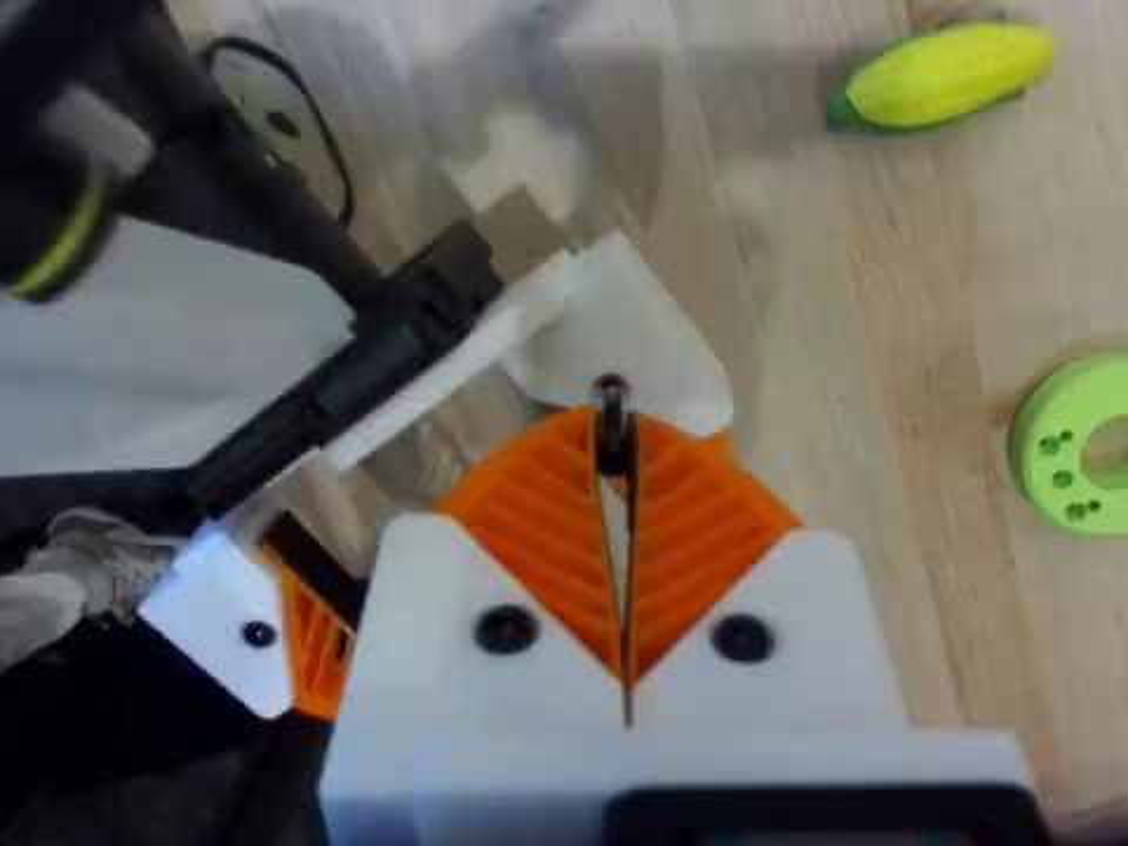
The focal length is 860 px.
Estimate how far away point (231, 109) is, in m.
0.210
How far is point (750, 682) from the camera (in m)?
0.122
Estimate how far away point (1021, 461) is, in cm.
40.5
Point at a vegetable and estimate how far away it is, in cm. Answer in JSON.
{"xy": [943, 78], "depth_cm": 33.2}
